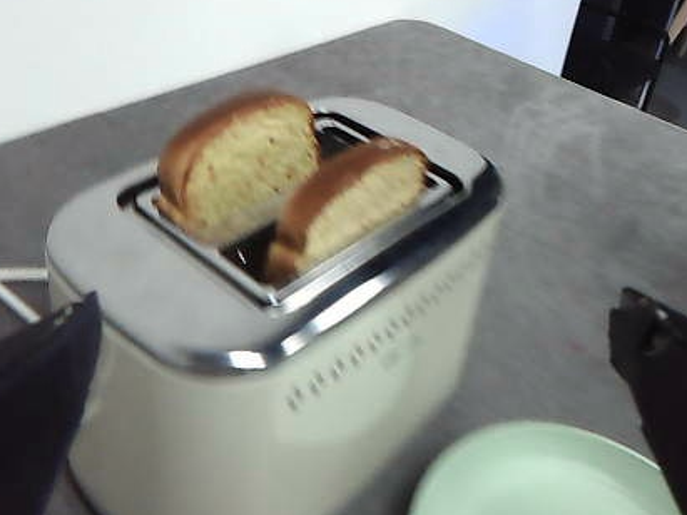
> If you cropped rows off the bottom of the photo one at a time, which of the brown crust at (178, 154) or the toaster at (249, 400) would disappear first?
The toaster.
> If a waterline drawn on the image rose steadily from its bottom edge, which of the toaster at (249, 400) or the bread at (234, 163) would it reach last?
The bread.
